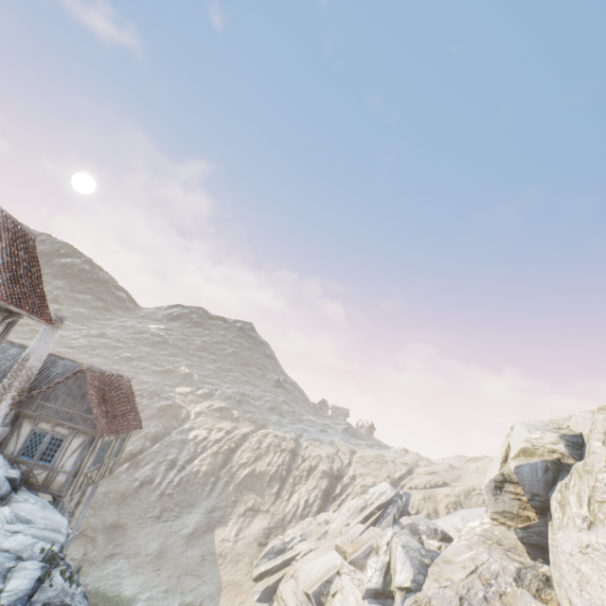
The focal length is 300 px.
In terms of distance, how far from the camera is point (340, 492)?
141 ft

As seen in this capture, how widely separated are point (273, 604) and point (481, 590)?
16.9 m

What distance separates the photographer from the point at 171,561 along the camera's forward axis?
28.5m

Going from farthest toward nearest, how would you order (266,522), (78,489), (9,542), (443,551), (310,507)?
(310,507) > (266,522) > (443,551) > (78,489) > (9,542)

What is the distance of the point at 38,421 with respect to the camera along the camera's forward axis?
1551 centimetres

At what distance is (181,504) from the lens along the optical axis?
3572cm

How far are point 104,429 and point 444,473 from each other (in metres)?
56.6

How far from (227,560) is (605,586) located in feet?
96.7

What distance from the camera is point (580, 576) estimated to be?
1605 cm

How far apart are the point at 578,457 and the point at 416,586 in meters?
14.4

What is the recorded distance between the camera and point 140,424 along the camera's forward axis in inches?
867

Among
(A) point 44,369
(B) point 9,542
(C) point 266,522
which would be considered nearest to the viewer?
(B) point 9,542

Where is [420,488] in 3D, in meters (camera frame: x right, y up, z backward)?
(17.99, -28.26, -46.25)

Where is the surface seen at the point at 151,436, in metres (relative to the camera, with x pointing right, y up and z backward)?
(-22.55, -19.87, -45.25)

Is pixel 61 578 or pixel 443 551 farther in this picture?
pixel 443 551

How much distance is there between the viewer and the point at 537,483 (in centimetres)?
2130

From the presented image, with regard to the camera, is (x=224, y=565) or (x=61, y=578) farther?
(x=224, y=565)

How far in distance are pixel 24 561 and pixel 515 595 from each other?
25.5m

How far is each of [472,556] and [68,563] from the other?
25431 mm

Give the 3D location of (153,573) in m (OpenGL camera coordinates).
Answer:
(-13.14, -23.82, -26.70)

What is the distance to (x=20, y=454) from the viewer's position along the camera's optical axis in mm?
14938

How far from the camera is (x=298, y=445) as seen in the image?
187 ft

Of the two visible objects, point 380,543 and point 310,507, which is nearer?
point 380,543
